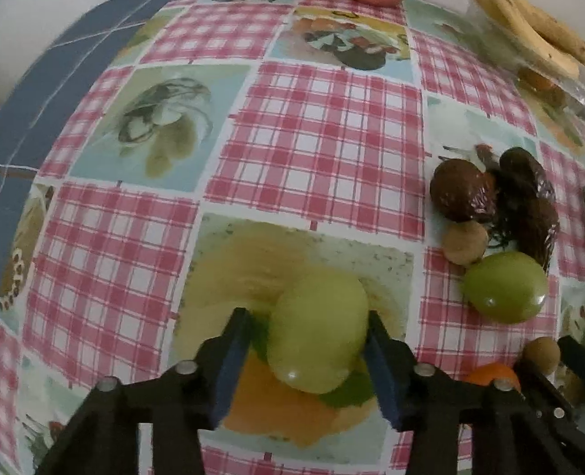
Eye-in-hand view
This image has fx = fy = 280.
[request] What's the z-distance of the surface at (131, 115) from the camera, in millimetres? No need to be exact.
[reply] 167 mm
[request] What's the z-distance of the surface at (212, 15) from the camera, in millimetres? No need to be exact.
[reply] 210 mm
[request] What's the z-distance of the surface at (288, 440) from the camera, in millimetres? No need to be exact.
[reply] 105 mm
